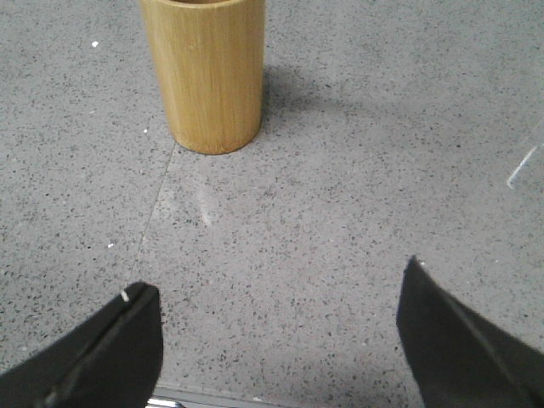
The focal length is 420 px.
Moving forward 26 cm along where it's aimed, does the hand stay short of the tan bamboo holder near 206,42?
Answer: no
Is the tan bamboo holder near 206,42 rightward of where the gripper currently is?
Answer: no
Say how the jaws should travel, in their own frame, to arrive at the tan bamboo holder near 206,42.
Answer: left by 4.2 cm, up by 6.7 cm and forward by 17.4 cm
